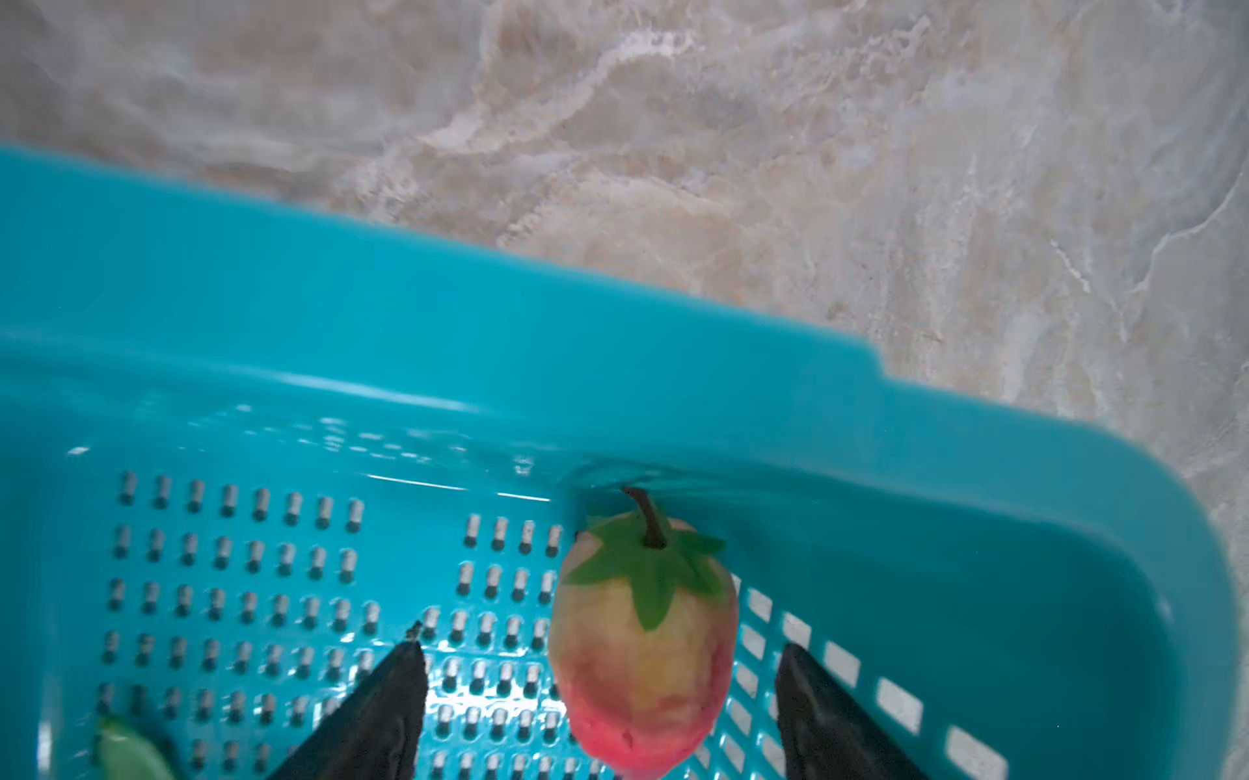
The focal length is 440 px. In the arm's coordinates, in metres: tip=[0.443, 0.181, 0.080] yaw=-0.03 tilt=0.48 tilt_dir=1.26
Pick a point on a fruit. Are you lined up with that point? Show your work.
Fruit: pixel (643, 649)
Spot straight below the gripper: (609, 640)
Offset right in the picture ~ 0.007 m
Offset up in the picture ~ -0.001 m
Picture right, in the arm's axes = (cos(yaw), sin(yaw)) = (cos(-0.03), sin(-0.03)) = (1.000, -0.030)
Picture up, in the arm's axes = (-sin(yaw), cos(yaw)) = (0.030, 1.000)
Move = offset right * picture right + offset up * picture up = 0.007 * (1.000, -0.030) + (-0.001) * (0.030, 1.000) = (0.007, -0.001) m
Goal = tip + move = (0.443, 0.181) + (0.007, -0.001) = (0.450, 0.180) m
Distance to move = sqrt(0.007**2 + (-0.001)**2) = 0.007 m
Lined up (within 0.02 m)? 0.007 < 0.02, so yes
